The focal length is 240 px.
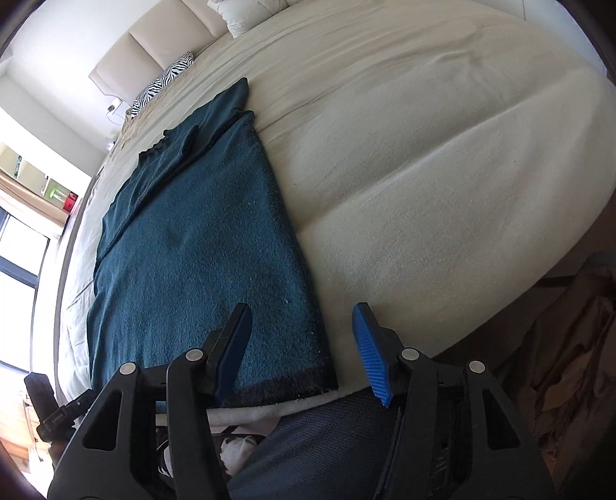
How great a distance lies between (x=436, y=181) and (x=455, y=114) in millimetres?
86

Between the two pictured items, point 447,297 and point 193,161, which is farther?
point 193,161

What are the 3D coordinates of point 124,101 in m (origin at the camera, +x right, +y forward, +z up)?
(-1.462, 1.272, 1.204)

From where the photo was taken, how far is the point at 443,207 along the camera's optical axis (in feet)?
0.446

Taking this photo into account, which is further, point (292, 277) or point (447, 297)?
point (292, 277)

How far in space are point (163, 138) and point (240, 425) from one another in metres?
0.558

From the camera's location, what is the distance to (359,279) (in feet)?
0.473

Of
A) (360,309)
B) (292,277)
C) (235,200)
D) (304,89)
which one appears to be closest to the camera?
(360,309)

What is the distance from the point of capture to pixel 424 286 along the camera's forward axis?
0.124m

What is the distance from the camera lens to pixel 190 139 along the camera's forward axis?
1.048ft

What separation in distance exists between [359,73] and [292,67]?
146 mm

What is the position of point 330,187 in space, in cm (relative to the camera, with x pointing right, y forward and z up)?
(2.3, 18.5, 4.8)

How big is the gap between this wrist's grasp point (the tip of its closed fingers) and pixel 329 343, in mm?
27

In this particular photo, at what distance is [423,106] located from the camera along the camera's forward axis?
174 millimetres

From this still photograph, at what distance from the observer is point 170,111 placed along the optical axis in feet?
1.895

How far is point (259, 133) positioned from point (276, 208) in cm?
12.8

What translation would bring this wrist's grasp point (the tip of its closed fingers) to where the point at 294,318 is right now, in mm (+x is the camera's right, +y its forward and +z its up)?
(-6, 16, -8)

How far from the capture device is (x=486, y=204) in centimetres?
12.2

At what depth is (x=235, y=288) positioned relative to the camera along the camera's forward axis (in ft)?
0.579

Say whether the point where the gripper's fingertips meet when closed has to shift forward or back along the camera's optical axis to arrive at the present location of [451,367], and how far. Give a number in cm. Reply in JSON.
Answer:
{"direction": "back", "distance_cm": 6.3}

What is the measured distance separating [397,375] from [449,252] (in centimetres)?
9.0

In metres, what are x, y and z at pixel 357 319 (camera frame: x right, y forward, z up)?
(0.027, 0.108, -0.034)

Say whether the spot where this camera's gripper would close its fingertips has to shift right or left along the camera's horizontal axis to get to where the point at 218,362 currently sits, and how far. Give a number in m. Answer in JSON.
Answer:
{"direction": "left", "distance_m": 0.030}

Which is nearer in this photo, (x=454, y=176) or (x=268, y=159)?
(x=454, y=176)

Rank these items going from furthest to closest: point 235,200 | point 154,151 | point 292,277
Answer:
point 154,151 → point 235,200 → point 292,277

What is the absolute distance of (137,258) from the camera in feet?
0.913

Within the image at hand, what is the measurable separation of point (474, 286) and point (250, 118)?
298 mm
